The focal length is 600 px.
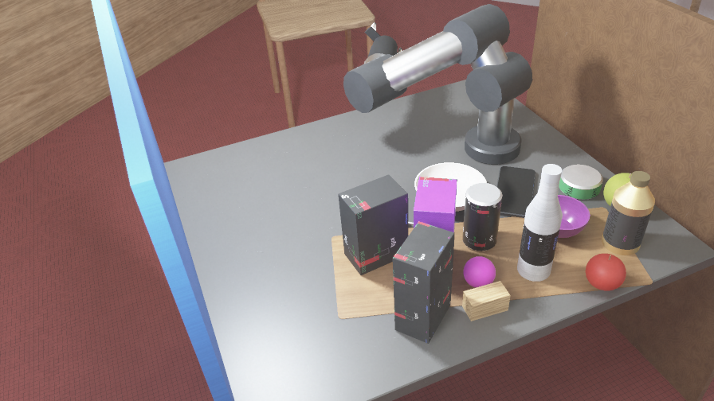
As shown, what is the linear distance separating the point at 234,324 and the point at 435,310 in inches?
13.93

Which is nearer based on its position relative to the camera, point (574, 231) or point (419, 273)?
point (419, 273)

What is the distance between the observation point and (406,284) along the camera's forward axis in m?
0.93

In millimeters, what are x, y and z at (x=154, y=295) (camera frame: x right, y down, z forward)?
(-664, 312, 1955)

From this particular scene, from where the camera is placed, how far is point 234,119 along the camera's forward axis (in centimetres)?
277.1

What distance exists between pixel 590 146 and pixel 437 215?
0.81m

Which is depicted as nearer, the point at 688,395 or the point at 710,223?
the point at 710,223

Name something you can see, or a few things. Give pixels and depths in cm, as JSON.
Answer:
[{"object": "bottle", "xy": [629, 216], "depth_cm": 105.8}, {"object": "box", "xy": [423, 281], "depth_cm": 89.9}, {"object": "block", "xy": [485, 301], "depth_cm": 100.1}]

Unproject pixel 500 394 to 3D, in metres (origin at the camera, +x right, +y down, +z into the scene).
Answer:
(0.384, 0.521, 1.603)

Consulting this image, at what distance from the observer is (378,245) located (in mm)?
1093

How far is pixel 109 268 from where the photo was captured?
6.774 feet

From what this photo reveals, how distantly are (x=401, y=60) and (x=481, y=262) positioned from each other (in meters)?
0.48

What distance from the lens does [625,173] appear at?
1.19 metres

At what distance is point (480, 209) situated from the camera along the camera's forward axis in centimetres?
107.7

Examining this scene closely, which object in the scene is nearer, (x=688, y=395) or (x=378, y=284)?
(x=378, y=284)

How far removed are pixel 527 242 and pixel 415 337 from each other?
256 mm

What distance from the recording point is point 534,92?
1773 millimetres

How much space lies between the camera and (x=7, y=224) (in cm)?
228.2
